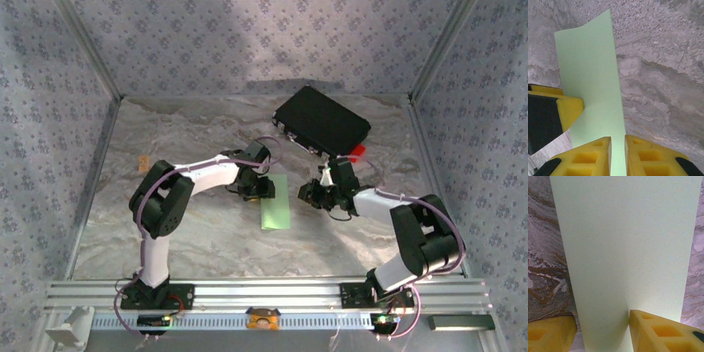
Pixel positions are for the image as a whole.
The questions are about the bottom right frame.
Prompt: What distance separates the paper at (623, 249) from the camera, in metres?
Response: 0.08 m.

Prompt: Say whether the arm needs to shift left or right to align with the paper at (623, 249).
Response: Right.

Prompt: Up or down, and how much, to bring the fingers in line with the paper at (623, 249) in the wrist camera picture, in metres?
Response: 0.04 m up.

